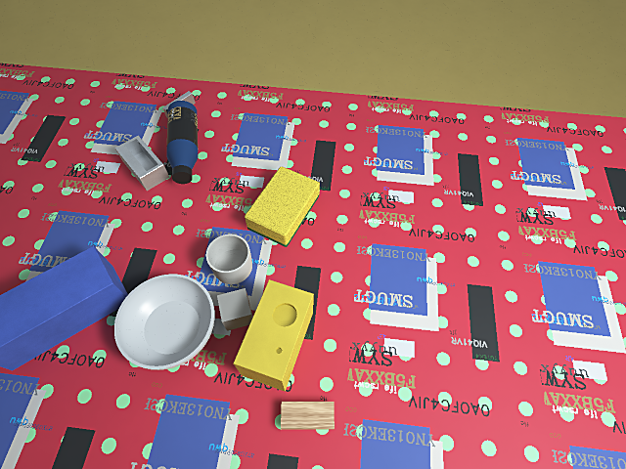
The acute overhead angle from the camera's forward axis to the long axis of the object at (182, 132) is 9°.
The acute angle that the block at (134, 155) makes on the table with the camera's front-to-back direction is 42°.
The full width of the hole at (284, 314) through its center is 2.9 cm.
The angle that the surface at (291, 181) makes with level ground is 0°.
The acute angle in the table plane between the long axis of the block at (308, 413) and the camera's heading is 89°.
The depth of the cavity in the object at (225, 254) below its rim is 3.9 cm.
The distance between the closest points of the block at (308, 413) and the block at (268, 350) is 1.3 cm.
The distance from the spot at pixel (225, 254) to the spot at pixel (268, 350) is 18.3 cm.
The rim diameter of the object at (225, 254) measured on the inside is 5.3 cm.
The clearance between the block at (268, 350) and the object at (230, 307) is 1.1 cm.
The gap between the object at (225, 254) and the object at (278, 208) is 3.3 cm.
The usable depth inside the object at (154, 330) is 3.1 cm.
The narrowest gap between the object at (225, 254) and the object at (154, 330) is 2.4 cm.
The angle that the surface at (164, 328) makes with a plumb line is 90°.
